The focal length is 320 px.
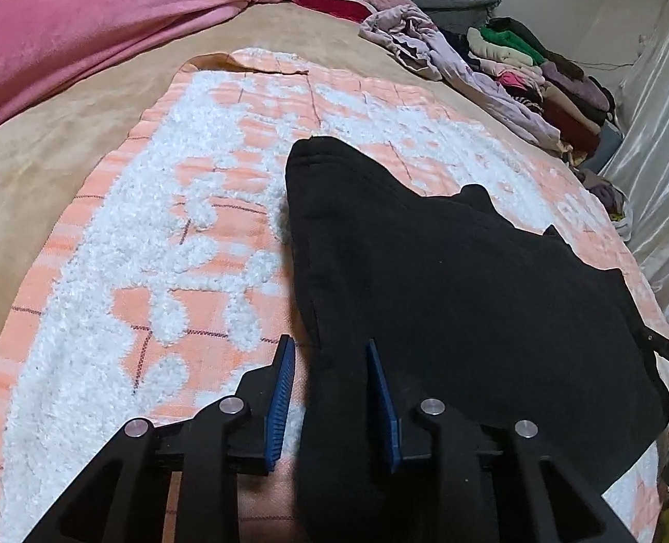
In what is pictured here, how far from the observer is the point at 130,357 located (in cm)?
10.6

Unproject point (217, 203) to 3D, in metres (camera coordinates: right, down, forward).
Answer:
(-0.067, -0.039, 0.169)

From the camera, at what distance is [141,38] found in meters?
0.301

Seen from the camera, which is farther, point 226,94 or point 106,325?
point 226,94

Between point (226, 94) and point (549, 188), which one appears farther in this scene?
point (549, 188)

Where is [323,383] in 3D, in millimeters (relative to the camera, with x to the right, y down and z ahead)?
(-4, 42, 115)

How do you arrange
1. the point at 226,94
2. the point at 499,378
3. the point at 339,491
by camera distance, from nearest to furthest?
the point at 339,491, the point at 499,378, the point at 226,94

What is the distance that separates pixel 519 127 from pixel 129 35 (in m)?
0.866

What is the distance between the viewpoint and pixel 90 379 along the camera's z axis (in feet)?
0.306

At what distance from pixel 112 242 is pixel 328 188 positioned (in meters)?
0.114

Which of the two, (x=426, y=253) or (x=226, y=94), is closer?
(x=426, y=253)

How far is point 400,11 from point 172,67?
2.664 ft

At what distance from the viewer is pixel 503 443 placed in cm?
6.5

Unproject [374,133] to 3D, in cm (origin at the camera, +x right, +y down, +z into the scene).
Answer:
(4.2, -14.3, 30.5)

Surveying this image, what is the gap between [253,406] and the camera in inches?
3.12

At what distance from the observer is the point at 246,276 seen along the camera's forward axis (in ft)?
0.485

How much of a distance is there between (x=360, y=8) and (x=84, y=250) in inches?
60.62

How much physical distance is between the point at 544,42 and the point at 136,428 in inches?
108.08

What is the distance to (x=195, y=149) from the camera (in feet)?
0.638

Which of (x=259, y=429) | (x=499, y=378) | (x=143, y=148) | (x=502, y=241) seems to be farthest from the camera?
(x=502, y=241)

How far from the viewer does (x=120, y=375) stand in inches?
3.94

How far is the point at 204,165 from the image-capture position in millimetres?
187

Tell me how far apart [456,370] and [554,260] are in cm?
17.7
